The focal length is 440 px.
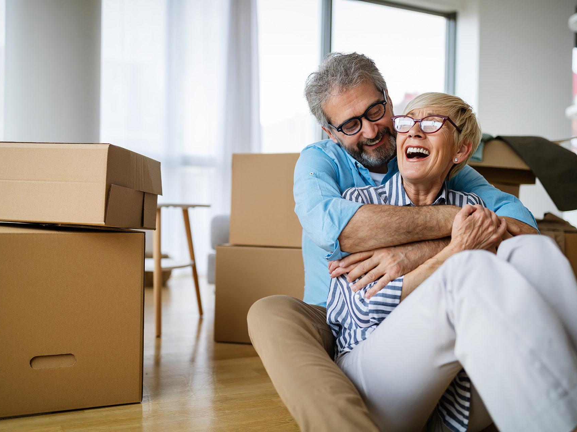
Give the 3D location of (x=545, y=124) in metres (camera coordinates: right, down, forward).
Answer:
(2.71, -0.96, 4.69)

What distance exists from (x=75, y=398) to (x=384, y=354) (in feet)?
2.52

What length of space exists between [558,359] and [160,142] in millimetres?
3623

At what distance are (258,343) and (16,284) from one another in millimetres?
578

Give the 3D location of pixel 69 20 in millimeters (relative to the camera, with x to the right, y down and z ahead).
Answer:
(-1052, -943, 2134)

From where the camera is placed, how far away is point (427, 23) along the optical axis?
457cm

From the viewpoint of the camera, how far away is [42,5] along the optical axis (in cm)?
208

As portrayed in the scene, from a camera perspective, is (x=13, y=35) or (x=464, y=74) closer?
(x=13, y=35)

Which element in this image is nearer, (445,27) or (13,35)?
(13,35)

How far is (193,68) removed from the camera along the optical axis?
12.6 ft

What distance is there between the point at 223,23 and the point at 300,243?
2871 millimetres

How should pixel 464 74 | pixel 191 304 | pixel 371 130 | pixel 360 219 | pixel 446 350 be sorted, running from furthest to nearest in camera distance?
1. pixel 464 74
2. pixel 191 304
3. pixel 371 130
4. pixel 360 219
5. pixel 446 350

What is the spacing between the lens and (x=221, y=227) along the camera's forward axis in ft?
11.2

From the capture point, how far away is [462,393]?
30.6 inches

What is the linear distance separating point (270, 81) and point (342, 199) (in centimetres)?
336

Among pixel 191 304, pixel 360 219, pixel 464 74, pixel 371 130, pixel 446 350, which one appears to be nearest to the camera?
pixel 446 350

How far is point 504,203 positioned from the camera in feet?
3.64

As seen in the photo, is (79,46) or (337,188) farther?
(79,46)

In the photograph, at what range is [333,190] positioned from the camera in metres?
1.03

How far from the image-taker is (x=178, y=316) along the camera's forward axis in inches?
88.9

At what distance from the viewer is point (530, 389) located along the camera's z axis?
0.57m

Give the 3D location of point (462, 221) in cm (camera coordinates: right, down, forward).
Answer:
(35, 1, 89)

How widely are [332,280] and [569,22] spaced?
450 centimetres
